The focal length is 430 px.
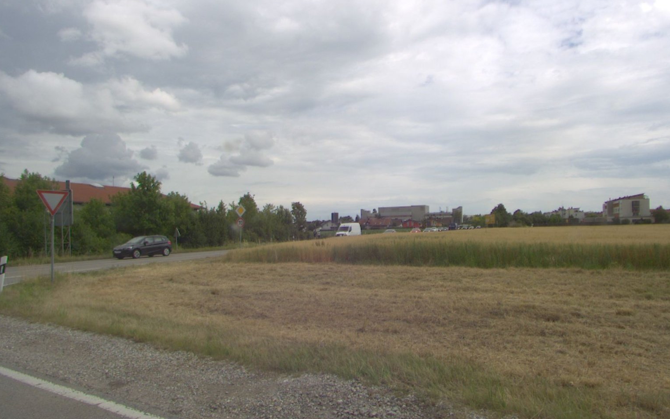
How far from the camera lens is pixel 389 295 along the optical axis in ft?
34.9

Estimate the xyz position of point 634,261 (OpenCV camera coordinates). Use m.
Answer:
(10.90, 1.84, 15.60)

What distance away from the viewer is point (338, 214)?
230ft

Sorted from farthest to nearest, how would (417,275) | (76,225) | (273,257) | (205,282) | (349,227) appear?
(349,227) > (76,225) > (273,257) > (417,275) > (205,282)

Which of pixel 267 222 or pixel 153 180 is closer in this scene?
pixel 153 180

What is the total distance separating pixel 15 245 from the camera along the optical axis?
33066mm

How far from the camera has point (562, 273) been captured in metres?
14.5

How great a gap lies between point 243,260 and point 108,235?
94.6 ft

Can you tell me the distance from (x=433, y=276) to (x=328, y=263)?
610cm

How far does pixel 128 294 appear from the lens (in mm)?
11088

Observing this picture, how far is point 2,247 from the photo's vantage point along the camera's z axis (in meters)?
31.9

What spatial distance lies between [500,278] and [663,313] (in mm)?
5159

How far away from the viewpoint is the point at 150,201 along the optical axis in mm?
45838

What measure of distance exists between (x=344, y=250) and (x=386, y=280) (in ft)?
23.8

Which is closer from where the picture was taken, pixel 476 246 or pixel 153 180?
pixel 476 246

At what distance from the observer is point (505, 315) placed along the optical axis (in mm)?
7903

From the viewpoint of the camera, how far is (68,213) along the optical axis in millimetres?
30828

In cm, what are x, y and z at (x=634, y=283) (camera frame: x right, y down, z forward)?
(810, 192, 1154)

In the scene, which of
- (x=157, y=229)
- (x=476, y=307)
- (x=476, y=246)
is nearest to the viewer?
(x=476, y=307)

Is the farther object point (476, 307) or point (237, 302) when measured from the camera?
point (237, 302)

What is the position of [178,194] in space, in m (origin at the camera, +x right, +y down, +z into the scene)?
(-20.53, -1.78, 56.94)

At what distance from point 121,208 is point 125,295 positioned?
38.8 meters

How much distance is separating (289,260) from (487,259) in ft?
29.1
